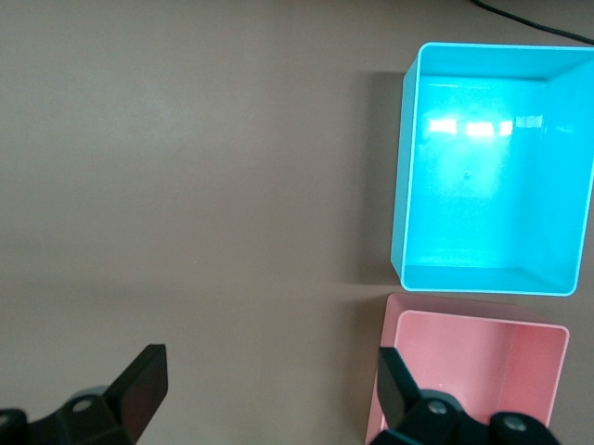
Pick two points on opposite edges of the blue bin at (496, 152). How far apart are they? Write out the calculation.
True size: about 31.5 cm
Edges: (489, 291), (498, 45)
Size in the image = sqrt((498 - 489)^2 + (291 - 45)^2) = 246 px
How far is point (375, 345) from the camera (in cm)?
60.0
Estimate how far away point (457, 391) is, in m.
0.606
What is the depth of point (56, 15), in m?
0.531
